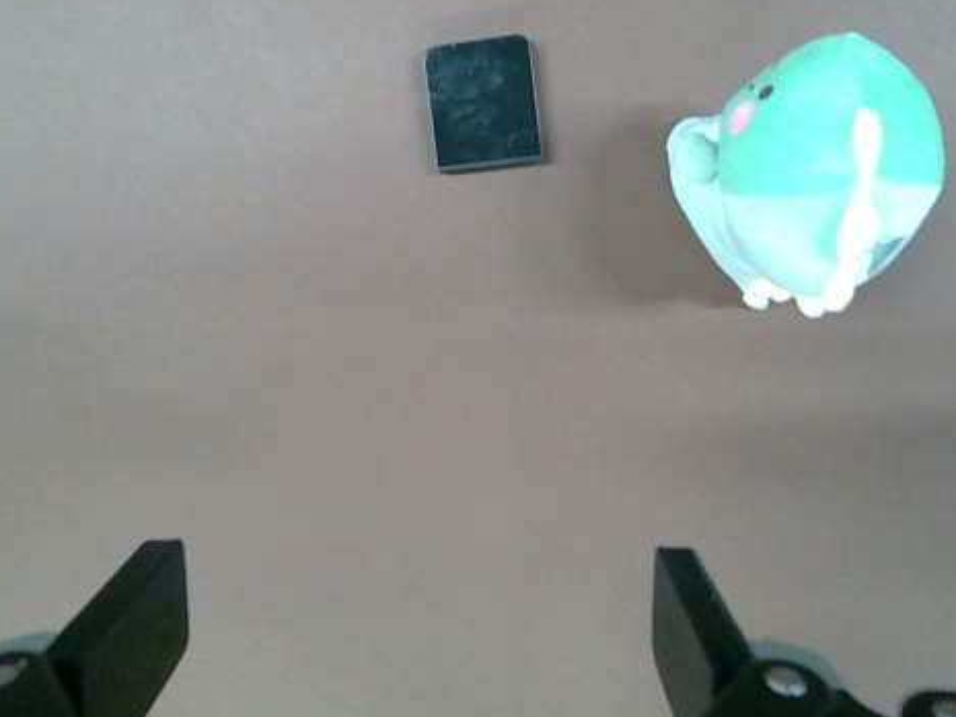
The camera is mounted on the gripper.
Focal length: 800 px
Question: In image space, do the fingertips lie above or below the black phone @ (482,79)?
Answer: below

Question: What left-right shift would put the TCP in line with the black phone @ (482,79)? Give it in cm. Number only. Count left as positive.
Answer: -1.6

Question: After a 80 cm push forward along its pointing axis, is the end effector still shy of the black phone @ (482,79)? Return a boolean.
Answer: false

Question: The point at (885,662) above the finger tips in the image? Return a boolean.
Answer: false

